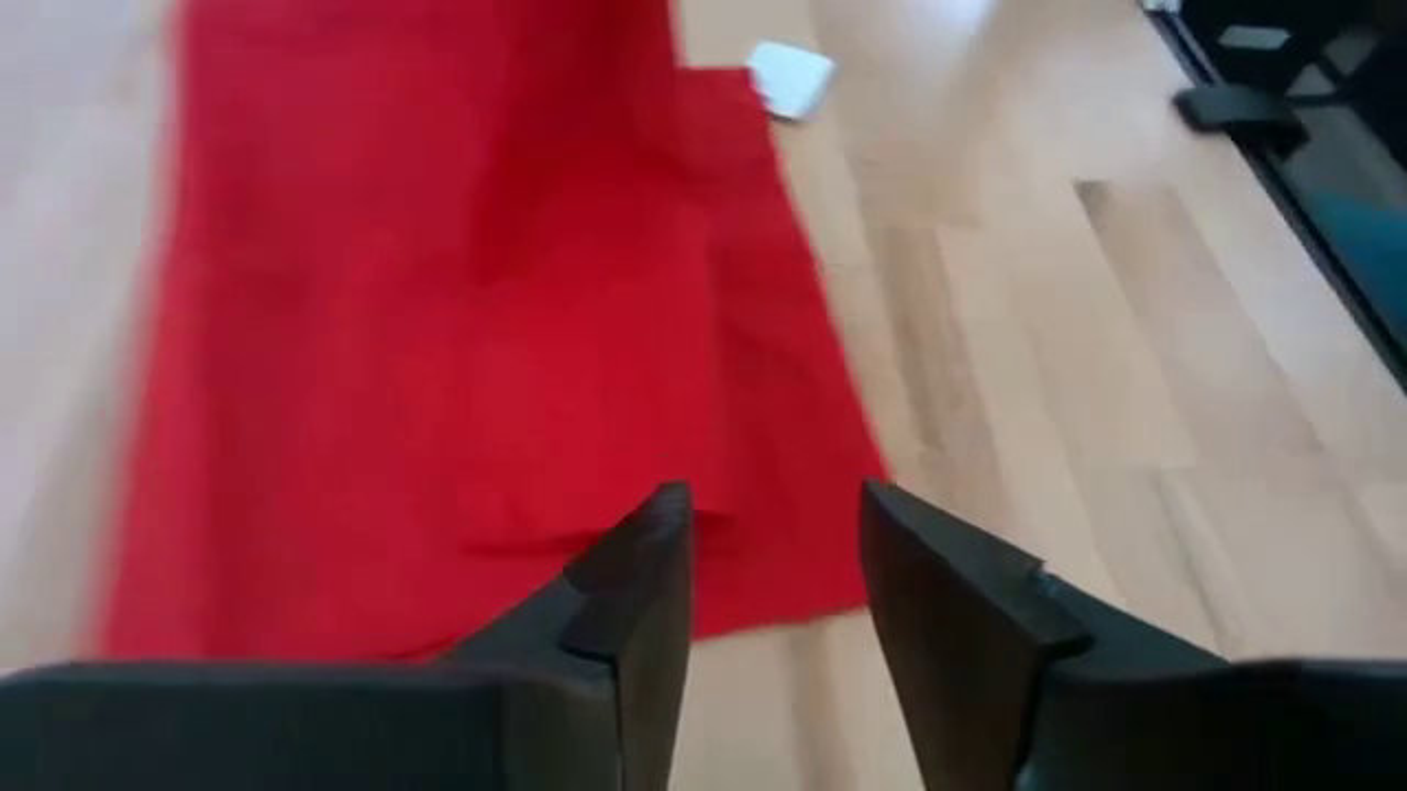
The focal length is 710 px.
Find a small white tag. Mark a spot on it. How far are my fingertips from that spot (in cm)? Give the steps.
Where the fingertips would meet: at (774, 527), depth: about 11.0 cm
Small white tag: at (785, 80), depth: about 30.3 cm
Forward = object depth - fingertip depth = 30.3 - 11.0 = 19.3 cm
Right of the fingertips: about 2.3 cm
Down from the fingertips: about -15.7 cm
Total distance = sqrt(forward^2 + right^2 + down^2) = sqrt(19.3^2 + 2.3^2 + (-15.7)^2) = 25.0 cm
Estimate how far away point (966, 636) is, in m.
0.071
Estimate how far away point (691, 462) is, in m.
0.199
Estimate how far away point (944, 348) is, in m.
0.234
